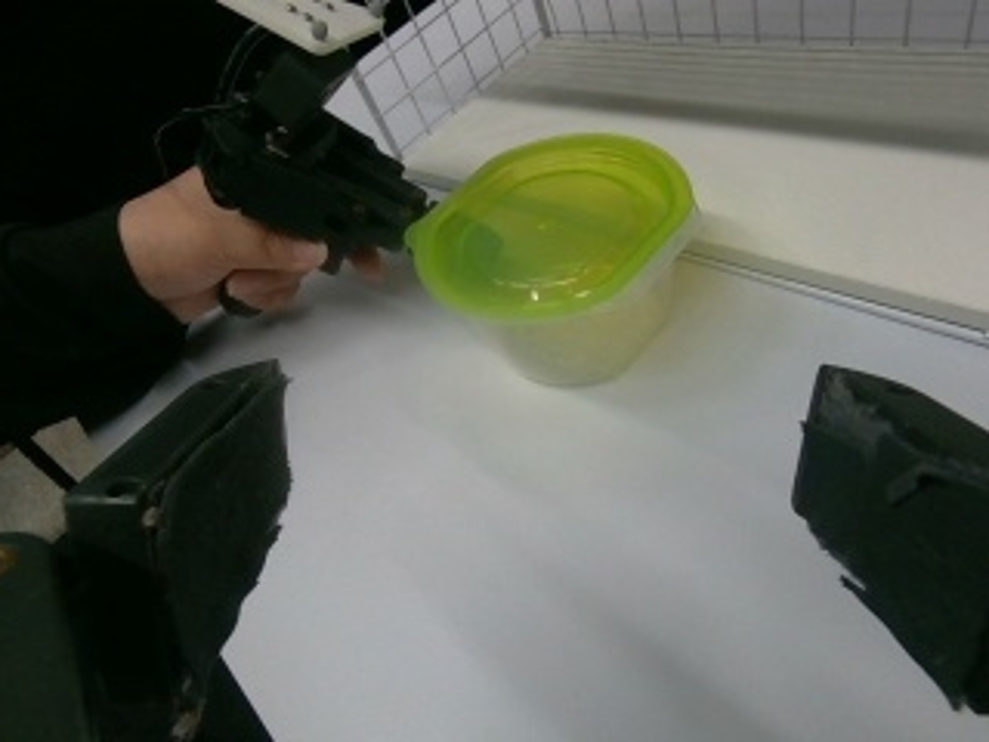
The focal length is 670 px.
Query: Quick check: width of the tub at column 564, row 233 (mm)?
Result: Approx. 102 mm.
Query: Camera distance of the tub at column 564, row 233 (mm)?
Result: Approx. 252 mm.
